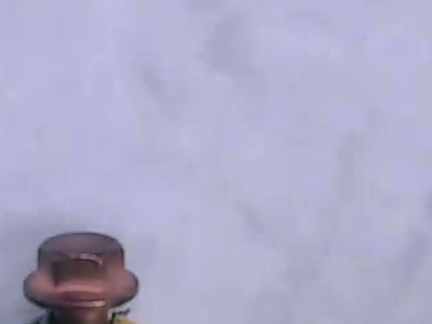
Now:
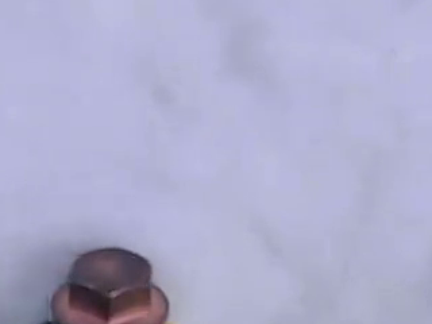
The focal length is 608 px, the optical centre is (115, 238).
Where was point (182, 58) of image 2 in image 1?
[165, 49]
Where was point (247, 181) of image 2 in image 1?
[228, 170]
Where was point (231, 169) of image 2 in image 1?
[212, 158]
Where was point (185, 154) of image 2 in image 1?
[168, 142]
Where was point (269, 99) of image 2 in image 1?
[248, 90]
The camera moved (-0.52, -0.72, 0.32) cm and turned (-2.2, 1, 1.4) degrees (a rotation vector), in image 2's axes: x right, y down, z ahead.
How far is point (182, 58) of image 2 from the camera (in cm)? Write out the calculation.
In image 1: (165, 49)
Lens distortion: small
Corrected for the turn = (165, 49) rotated by (2.2, -1, -1.4) degrees = (150, 22)
Disparity in y = 22 - 58 = -36 px
Pixels from centre = 22 - 238 = -216 px
Depth = (focal length * move down - pixels from centre * move ahead) / disparity = (608 * (-0.72) - (-216) * 0.32) / (-36) = (-437.76 - (-69.12)) / (-36) = -368.64 / (-36) = 10.2 cm
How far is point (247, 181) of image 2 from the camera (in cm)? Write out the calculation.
In image 1: (228, 170)
Lens distortion: small
Corrected for the turn = (228, 170) rotated by (2.2, -1, -1.4) degrees = (216, 144)
Disparity in y = 144 - 181 = -37 px
Pixels from centre = 144 - 238 = -94 px
Depth = (focal length * move down - pixels from centre * move ahead) / disparity = (608 * (-0.72) - (-94) * 0.32) / (-37) = (-437.76 - (-30.08)) / (-37) = -407.68 / (-37) = 11.0 cm
